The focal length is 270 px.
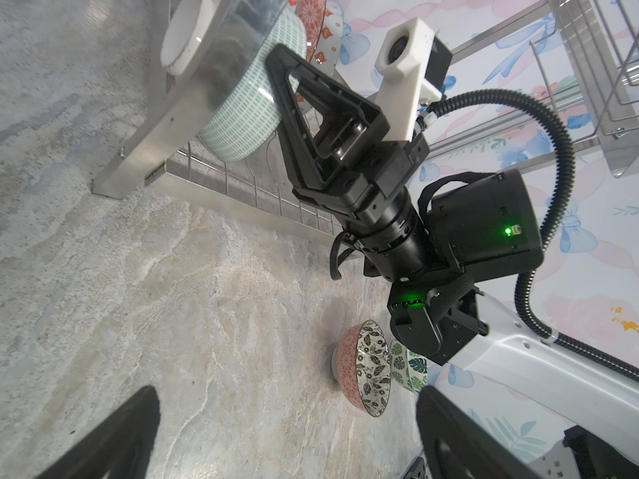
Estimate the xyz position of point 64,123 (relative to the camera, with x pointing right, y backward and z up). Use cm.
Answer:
(-18.3, -17.6, 7.8)

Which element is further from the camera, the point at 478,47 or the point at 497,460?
the point at 478,47

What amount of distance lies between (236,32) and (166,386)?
22.7cm

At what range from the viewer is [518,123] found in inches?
31.29

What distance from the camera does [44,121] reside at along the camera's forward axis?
0.166 m

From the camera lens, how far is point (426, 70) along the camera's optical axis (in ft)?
0.669

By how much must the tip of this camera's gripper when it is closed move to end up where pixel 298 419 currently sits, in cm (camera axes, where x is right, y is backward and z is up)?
(-1.5, -22.3, -14.9)

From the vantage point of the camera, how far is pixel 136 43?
0.235 meters

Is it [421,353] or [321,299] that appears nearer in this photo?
[421,353]

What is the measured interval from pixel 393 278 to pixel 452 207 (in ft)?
0.262

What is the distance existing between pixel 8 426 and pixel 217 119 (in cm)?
20.2

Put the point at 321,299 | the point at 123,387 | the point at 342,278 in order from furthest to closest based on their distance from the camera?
the point at 342,278, the point at 321,299, the point at 123,387

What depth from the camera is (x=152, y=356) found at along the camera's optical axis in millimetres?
194

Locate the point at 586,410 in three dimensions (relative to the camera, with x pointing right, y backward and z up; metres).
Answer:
(0.226, -0.252, -0.137)

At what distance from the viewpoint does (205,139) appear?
0.184 m

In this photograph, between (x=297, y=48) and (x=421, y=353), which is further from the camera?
(x=421, y=353)

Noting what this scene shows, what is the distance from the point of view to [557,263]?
71.4 cm

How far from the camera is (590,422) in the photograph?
25.5 cm

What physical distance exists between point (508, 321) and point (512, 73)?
2.121 ft

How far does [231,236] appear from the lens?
0.286 meters

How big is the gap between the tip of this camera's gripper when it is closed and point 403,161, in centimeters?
14.7

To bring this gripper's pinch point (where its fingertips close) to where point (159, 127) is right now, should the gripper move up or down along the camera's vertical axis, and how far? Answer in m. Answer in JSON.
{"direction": "up", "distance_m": 0.107}

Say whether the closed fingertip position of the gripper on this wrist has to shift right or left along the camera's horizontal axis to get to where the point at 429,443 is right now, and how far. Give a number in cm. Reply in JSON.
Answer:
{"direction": "right", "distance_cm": 4.6}

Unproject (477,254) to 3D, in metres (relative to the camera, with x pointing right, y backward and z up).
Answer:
(0.117, -0.217, -0.011)

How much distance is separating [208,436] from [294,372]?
0.409 ft

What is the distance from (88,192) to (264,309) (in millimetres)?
196

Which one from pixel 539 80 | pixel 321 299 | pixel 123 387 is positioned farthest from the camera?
pixel 539 80
